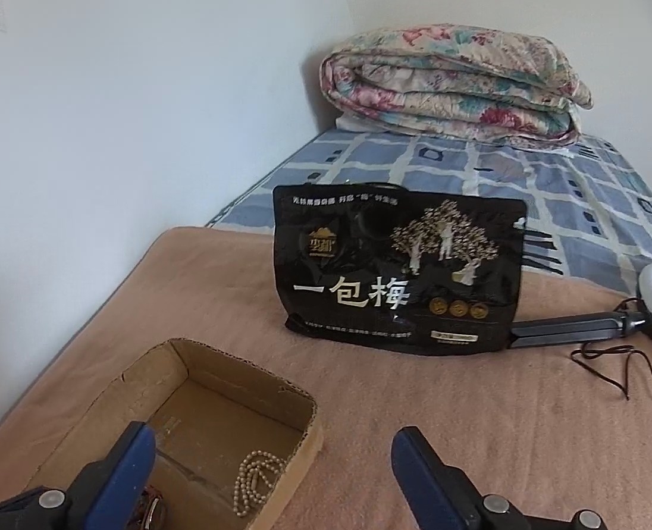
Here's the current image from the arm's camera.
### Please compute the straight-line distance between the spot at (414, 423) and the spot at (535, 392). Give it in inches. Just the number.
5.0

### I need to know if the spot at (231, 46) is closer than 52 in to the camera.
yep

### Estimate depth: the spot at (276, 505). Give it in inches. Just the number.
8.1

